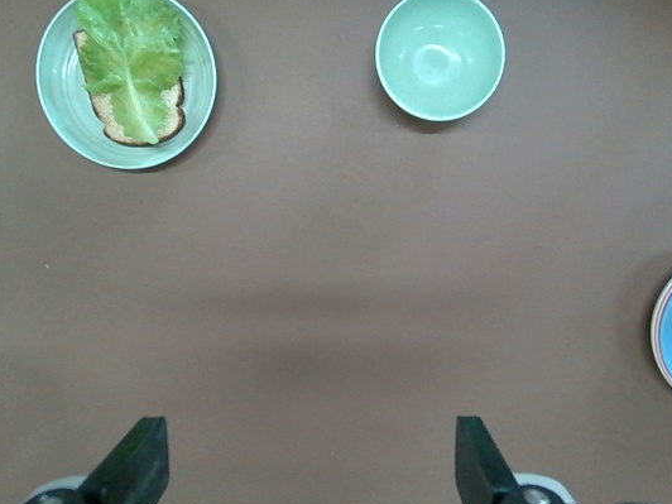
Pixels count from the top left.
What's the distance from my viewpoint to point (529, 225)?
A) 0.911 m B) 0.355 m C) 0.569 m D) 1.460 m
C
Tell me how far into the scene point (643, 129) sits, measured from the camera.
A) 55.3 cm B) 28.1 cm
A
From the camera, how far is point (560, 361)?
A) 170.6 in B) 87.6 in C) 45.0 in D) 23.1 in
D
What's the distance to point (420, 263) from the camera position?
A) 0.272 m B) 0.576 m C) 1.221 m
B
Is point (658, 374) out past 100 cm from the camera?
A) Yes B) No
B
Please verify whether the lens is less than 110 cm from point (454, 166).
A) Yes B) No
A
